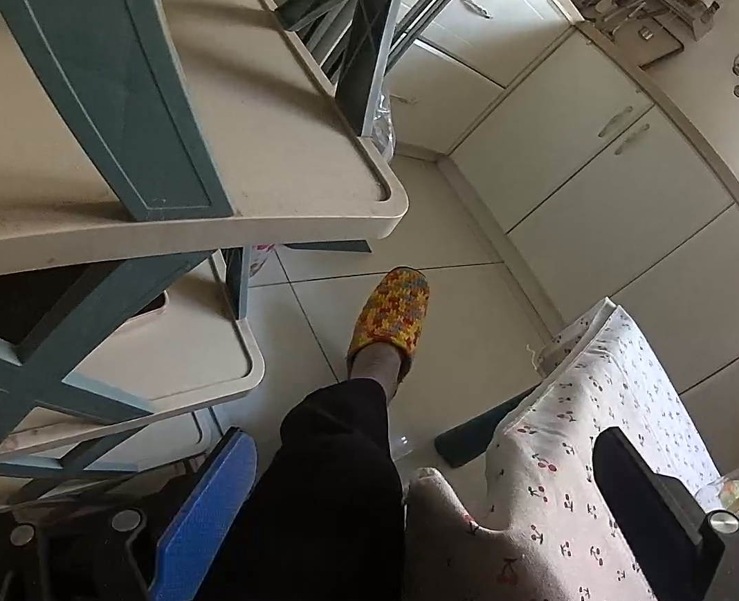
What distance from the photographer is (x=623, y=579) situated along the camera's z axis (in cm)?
21.7

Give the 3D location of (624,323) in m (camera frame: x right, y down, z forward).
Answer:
(0.360, 0.031, 0.529)

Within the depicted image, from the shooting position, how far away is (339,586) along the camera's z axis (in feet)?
0.565

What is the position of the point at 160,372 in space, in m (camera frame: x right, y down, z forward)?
(-0.131, 0.043, 0.240)

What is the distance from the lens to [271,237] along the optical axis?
0.132m

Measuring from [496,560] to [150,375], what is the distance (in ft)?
0.734

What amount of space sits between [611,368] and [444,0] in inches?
23.90

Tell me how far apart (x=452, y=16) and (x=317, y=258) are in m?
0.706

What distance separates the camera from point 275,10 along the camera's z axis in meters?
0.231

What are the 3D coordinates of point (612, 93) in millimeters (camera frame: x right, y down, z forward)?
(716, -643, 1030)

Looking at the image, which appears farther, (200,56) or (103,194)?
(200,56)

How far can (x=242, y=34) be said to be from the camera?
0.192m

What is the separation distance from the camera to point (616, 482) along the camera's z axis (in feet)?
0.284

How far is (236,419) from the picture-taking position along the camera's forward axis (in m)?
0.602

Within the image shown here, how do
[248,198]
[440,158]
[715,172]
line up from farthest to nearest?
[440,158] → [715,172] → [248,198]

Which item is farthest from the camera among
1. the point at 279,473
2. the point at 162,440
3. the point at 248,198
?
the point at 162,440

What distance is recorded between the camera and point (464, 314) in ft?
3.634

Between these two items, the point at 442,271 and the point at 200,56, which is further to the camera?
the point at 442,271

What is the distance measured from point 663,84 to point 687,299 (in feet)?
3.265

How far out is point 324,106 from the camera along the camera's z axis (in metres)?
0.191

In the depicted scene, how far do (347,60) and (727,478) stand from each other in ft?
1.904

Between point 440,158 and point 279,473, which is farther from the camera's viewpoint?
point 440,158

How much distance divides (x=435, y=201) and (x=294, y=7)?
1.181 meters
